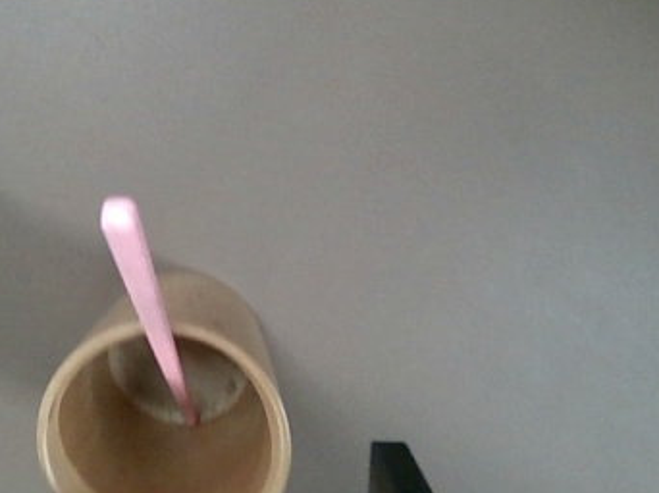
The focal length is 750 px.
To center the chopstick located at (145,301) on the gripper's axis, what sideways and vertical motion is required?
It's 0.008 m to the left and 0.028 m up in the gripper's frame.
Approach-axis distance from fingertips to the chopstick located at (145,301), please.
Roughly 0.032 m ahead of the tips.
